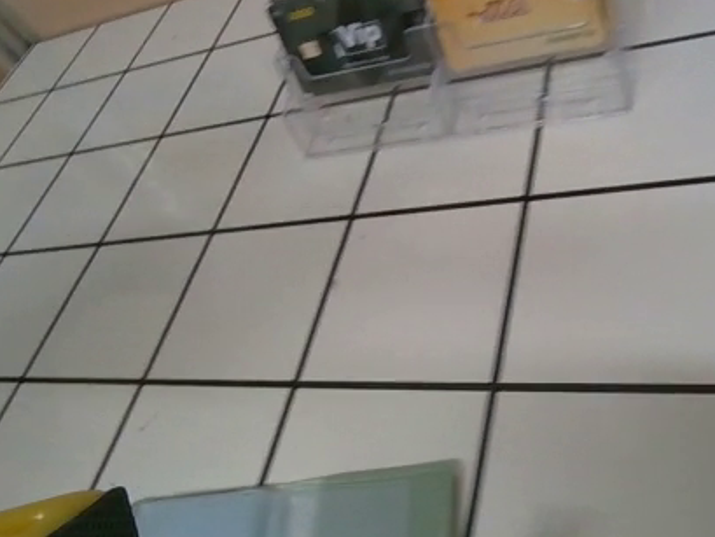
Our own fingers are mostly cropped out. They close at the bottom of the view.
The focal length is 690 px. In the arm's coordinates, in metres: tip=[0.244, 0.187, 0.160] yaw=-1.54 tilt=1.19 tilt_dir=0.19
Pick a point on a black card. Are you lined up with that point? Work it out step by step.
Black card: pixel (350, 35)
Spot straight below the gripper: below the image
Error right in the image ≈ -0.096 m
Error up in the image ≈ 0.312 m
Image right, in the arm's axes = (cos(yaw), sin(yaw)) = (cos(-1.54), sin(-1.54)) = (0.031, -1.000)
Image up, in the arm's axes = (-sin(yaw), cos(yaw)) = (1.000, 0.031)
Move = error right * image right + error up * image up = -0.096 * (0.031, -1.000) + 0.312 * (1.000, 0.031) = (0.309, 0.106) m
Goal = tip + move = (0.244, 0.187) + (0.309, 0.106) = (0.553, 0.293) m
Distance to move = sqrt(0.309^2 + 0.106^2) = 0.327 m
Lined up (within 0.02 m)? 0.327 >= 0.02, so no
